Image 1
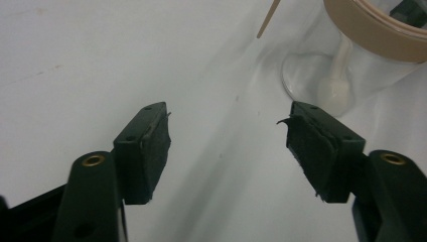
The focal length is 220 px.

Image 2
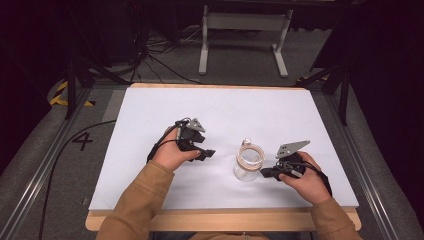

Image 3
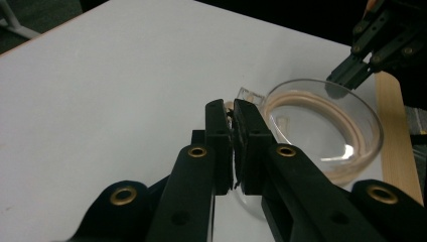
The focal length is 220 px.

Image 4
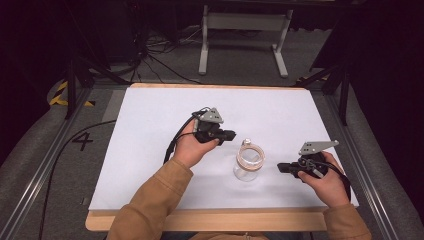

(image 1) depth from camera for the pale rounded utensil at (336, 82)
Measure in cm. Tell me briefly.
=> About 19.1 centimetres.
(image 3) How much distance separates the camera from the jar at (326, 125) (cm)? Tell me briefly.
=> Roughly 17.3 centimetres.
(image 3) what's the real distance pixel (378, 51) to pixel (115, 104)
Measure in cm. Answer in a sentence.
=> It comes to 28.4 centimetres.
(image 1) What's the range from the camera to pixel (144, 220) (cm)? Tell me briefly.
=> 14.4 centimetres or so.
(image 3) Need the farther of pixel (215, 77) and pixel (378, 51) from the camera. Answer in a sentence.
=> Pixel (215, 77) is the farther one.
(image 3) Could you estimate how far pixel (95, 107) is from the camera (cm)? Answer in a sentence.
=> It's 25.9 centimetres away.
